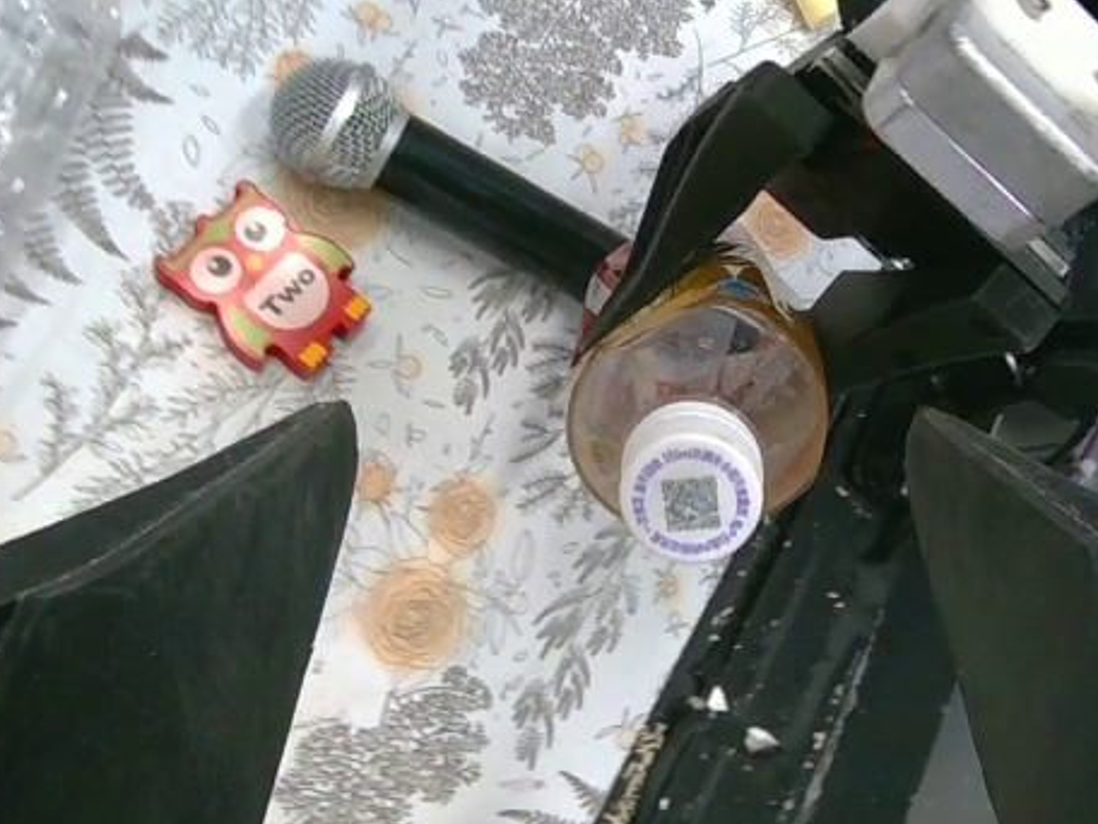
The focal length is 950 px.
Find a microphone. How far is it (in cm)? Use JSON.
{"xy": [340, 128], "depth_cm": 35.2}
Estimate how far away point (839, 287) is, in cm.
30.5
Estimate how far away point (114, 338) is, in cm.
34.4
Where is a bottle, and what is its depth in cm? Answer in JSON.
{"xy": [699, 410], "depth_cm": 19.9}
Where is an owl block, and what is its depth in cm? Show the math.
Location: (251, 271)
Opposite edges: (201, 216), (331, 342)
Size in the image = √((331 − 201)² + (342 − 216)²) = 181 px
Real size ≈ 6.6 cm
Distance from the camera = focal length × real size ÷ size in the image = 950 × 6.6 ÷ 181 = 34.6 cm
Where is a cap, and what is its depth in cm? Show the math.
Location: (694, 475)
Opposite edges: (692, 401), (692, 560)
Size in the image = 560 − 401 = 159 px
Real size ≈ 3.3 cm
Distance from the camera = focal length × real size ÷ size in the image = 950 × 3.3 ÷ 159 = 19.7 cm
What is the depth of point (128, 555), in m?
0.086
